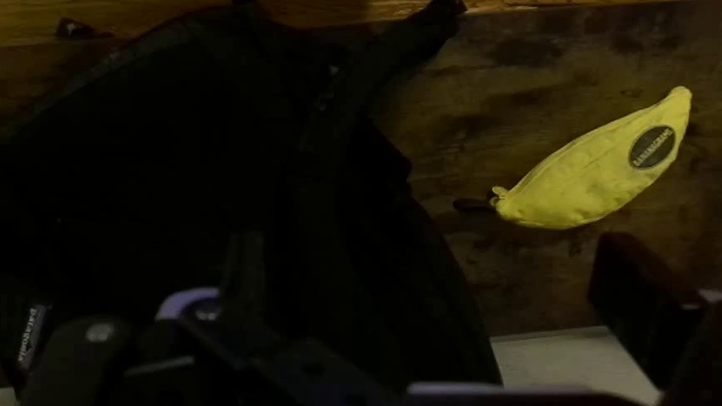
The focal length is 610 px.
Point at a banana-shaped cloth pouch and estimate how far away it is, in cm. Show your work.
Location: (596, 173)
Edges: (516, 222), (688, 119)
Size in pixels = √((688 - 516)² + (222 - 119)²) = 200 px
Physical size ≈ 19.0 cm
Depth = focal length × physical size / size in pixels = 610 × 19.0 / 200 = 58.0 cm
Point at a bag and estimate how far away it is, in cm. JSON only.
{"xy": [203, 155], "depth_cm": 51.3}
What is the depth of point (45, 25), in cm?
128.5
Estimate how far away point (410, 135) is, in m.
0.608
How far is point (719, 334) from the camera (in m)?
0.108
